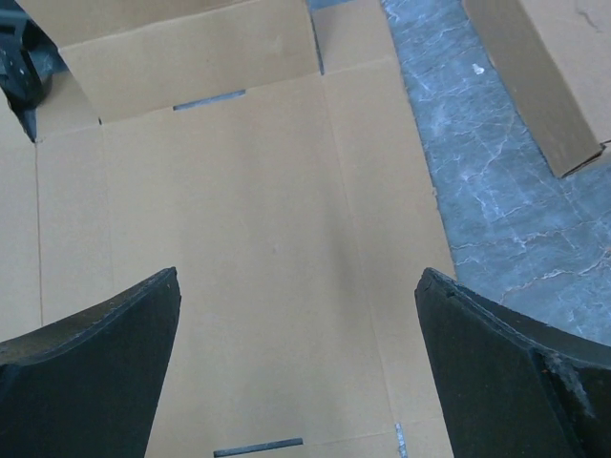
To be level with the smaller brown cardboard box @ [600, 61], the gripper must still advance 5.9 inches.
Measured left/right from the fingertips, the smaller brown cardboard box @ [600, 61] sits 7.1 inches to the right.
